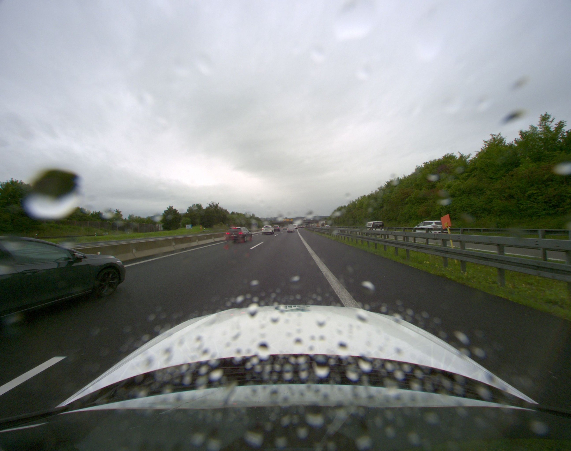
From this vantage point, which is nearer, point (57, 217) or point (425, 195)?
point (425, 195)

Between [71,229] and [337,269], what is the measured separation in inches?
2912

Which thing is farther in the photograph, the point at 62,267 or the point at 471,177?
the point at 471,177

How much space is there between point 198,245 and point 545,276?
18.2 metres

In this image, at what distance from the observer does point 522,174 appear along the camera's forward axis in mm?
20200

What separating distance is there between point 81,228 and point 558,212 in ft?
298

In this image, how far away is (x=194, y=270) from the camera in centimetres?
764

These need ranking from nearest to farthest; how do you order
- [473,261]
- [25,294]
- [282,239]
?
[25,294]
[473,261]
[282,239]

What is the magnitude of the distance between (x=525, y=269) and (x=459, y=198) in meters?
30.3

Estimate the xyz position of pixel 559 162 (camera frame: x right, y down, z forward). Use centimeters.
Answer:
(2371, -534, 1874)

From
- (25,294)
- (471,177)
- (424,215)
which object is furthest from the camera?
(424,215)

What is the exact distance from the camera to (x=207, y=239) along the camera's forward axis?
19388mm

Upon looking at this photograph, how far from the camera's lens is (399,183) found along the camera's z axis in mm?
48580

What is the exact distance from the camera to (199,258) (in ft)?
34.3

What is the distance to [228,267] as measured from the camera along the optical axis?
7.91 meters

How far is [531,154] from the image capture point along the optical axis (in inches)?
890

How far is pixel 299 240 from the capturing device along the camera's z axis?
21906mm

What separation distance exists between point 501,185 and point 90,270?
3256 centimetres

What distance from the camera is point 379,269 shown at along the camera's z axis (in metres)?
7.20

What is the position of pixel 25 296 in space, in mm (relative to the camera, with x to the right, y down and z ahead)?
(-4139, 1124, 3355)

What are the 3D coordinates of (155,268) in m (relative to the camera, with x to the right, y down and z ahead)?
(-5.01, 1.64, 7.96)

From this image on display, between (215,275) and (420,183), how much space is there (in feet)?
153

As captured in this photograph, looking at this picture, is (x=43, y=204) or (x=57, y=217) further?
(x=57, y=217)
